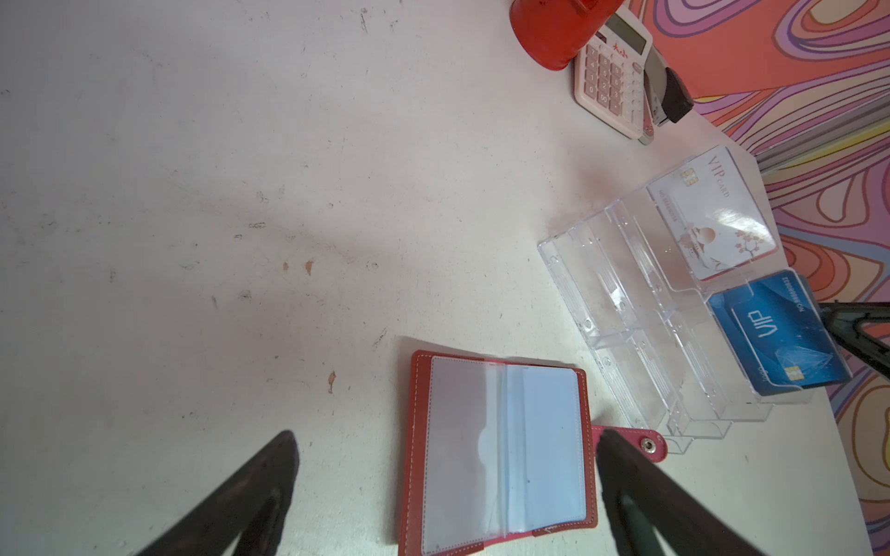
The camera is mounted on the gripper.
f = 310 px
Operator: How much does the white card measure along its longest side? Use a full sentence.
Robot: In the real world, the longest dimension of the white card is about 87 mm.
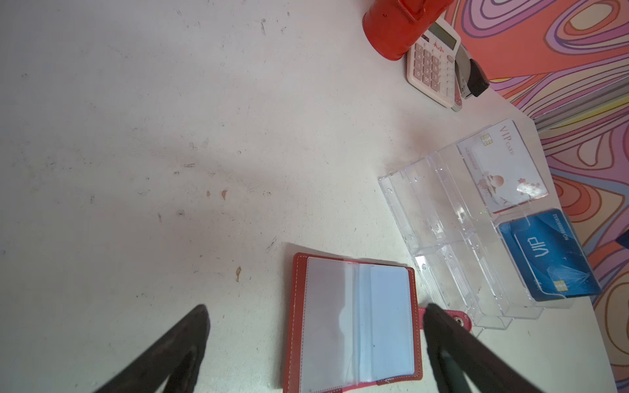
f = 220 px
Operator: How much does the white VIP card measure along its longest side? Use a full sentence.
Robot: In the real world, the longest dimension of the white VIP card is about 91 mm.
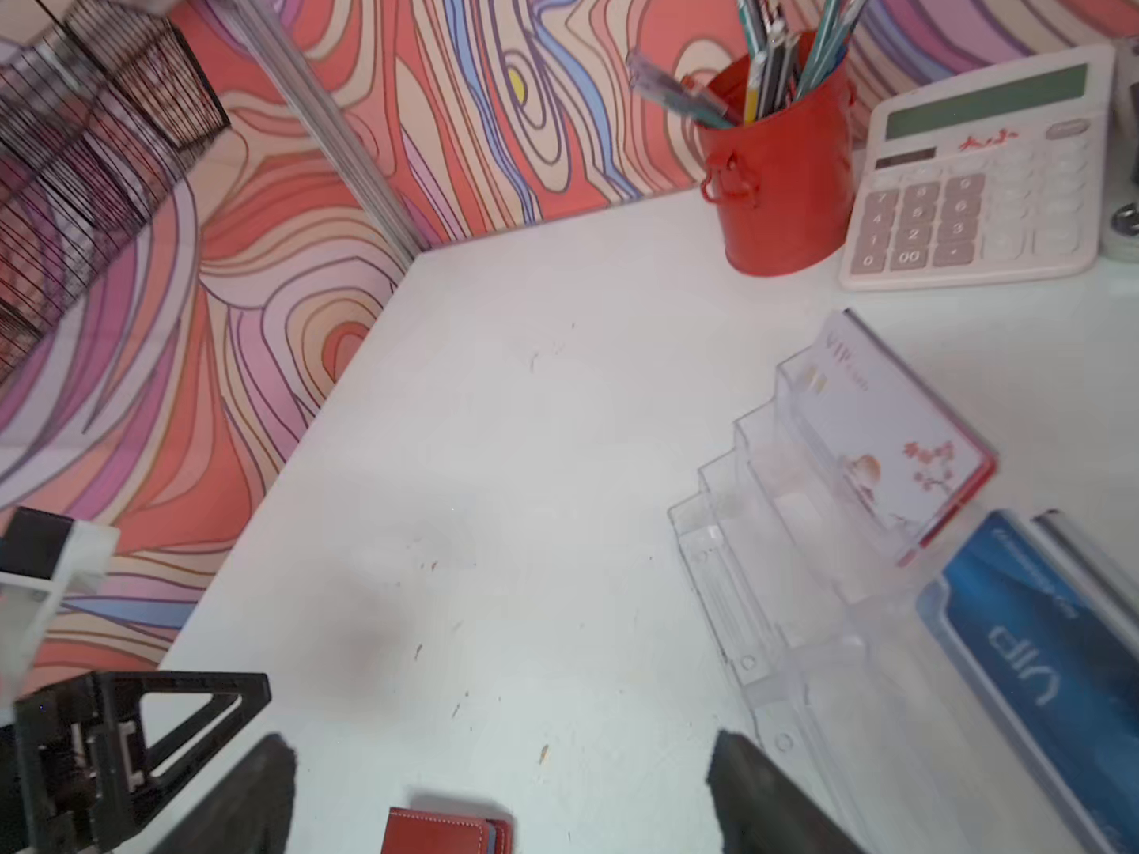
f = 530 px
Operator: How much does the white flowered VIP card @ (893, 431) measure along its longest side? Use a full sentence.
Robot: In the real world, the longest dimension of the white flowered VIP card @ (893, 431) is about 82 mm.
